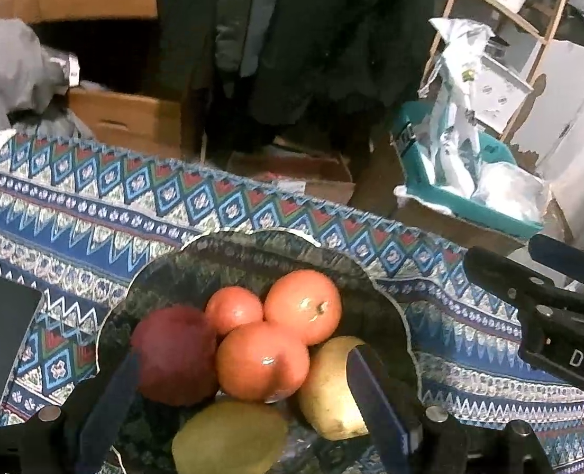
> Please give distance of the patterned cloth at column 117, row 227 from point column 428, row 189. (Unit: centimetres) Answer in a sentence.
The 3D distance between the patterned cloth at column 117, row 227 and point column 428, row 189 comes to 45.6cm.
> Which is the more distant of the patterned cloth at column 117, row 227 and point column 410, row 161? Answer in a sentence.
In terms of distance to the camera, between the patterned cloth at column 117, row 227 and point column 410, row 161 the larger belongs to point column 410, row 161.
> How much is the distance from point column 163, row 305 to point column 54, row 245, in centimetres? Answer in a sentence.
The estimated distance from point column 54, row 245 to point column 163, row 305 is 13.6cm.
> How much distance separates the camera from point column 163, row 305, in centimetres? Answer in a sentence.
Point column 163, row 305 is at a depth of 26.4cm.
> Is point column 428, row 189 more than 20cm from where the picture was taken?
yes
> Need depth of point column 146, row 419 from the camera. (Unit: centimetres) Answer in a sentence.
The image puts point column 146, row 419 at a depth of 20.6cm.
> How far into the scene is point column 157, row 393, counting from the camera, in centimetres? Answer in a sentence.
In this image, the depth of point column 157, row 393 is roughly 18.5cm.
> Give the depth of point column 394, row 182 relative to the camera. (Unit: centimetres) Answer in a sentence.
The distance from the camera to point column 394, row 182 comes out to 57.8cm.
